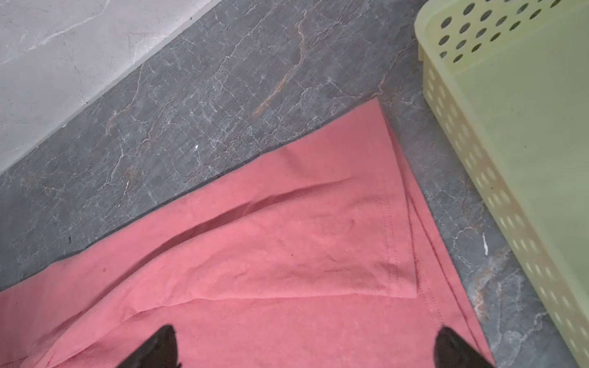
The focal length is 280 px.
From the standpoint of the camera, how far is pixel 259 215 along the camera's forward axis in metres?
0.273

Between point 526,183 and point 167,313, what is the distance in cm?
35.0

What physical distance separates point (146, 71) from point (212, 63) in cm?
11.1

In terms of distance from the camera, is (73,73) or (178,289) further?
(73,73)

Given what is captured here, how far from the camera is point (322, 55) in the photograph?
29.1 centimetres

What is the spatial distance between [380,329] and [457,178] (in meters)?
0.131

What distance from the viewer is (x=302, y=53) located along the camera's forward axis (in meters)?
0.301

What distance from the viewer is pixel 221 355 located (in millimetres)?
272

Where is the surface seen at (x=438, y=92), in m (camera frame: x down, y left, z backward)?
(-0.061, -0.103, -0.194)

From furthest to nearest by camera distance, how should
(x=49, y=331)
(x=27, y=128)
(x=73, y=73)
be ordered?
(x=27, y=128)
(x=73, y=73)
(x=49, y=331)

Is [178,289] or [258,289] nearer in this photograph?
[258,289]

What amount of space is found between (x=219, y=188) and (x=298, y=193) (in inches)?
3.55

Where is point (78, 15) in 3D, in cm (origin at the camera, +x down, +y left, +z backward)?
(-19.6, 26.7, -35.7)

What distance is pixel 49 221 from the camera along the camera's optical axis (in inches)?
16.23

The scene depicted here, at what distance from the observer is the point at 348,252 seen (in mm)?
241

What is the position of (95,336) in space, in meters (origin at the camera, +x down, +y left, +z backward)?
(0.166, 0.230, -0.337)

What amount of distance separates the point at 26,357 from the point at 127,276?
18.4 centimetres

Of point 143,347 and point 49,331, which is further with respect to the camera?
point 49,331

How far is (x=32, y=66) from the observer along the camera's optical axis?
388 millimetres

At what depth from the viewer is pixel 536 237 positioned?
137 millimetres

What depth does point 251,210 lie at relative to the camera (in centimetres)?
28.6

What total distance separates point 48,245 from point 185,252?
0.811ft

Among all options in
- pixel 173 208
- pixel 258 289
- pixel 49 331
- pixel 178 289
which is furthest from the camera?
pixel 49 331
